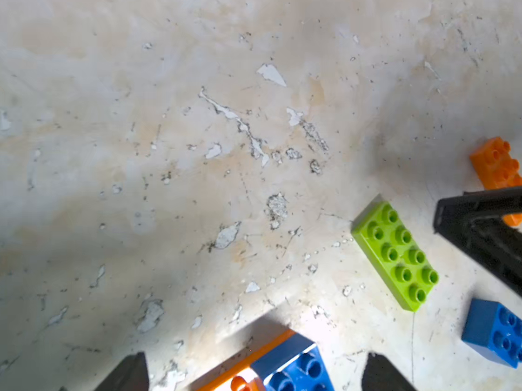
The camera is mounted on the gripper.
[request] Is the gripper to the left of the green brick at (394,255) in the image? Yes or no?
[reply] yes
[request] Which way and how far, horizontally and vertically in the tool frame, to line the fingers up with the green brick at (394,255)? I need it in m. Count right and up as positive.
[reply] 0.087, -0.037
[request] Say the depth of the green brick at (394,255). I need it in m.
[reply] 0.203
